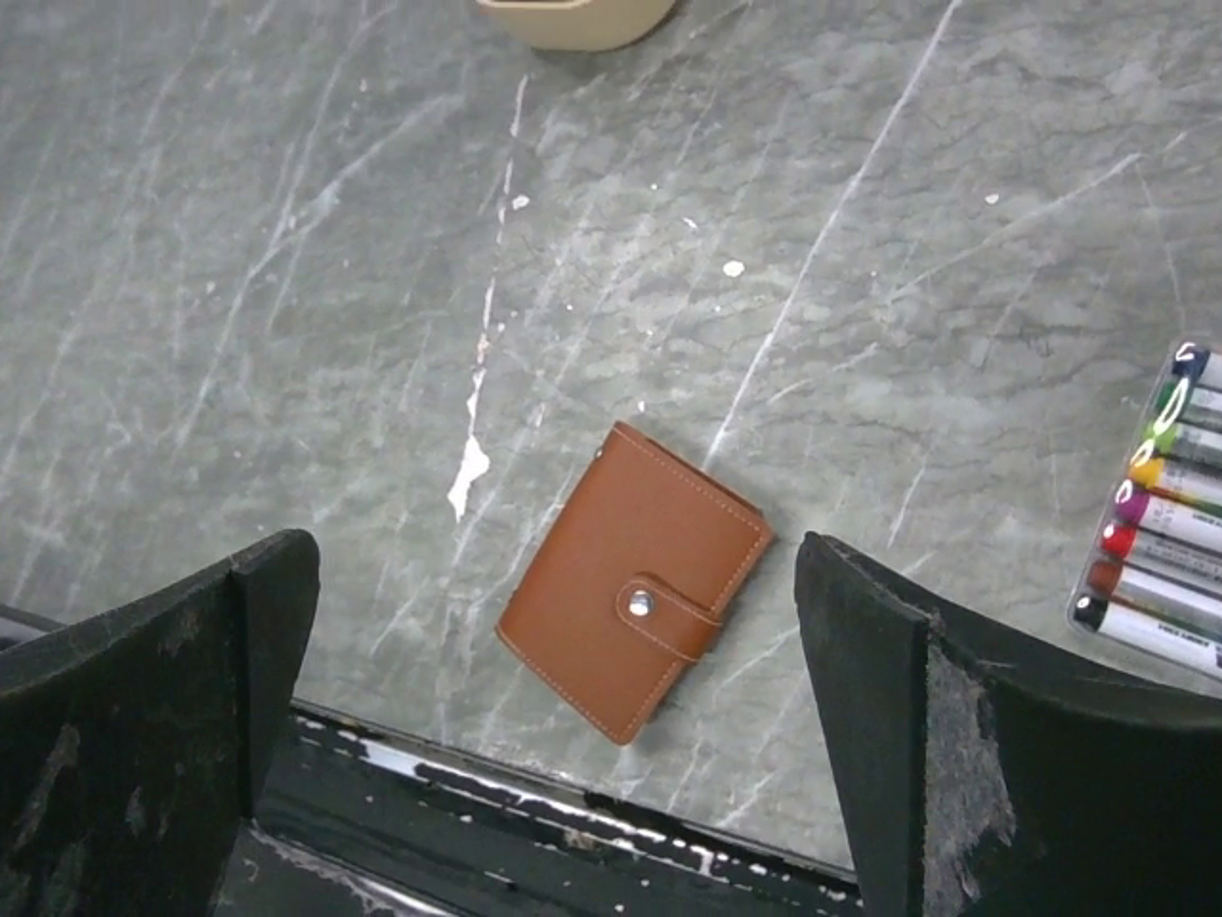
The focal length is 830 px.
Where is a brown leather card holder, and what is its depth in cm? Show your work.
Pixel: (652, 545)
Opposite edges: (561, 696), (702, 472)
Apparent size = sqrt((702 - 561)**2 + (696 - 472)**2) = 265 px
Physical size ~ 10.7 cm
Distance from the camera = focal length * physical size / apparent size = 830 * 10.7 / 265 = 33.5 cm
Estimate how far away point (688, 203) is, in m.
0.355
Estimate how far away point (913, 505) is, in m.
0.304
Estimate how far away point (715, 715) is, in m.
0.327
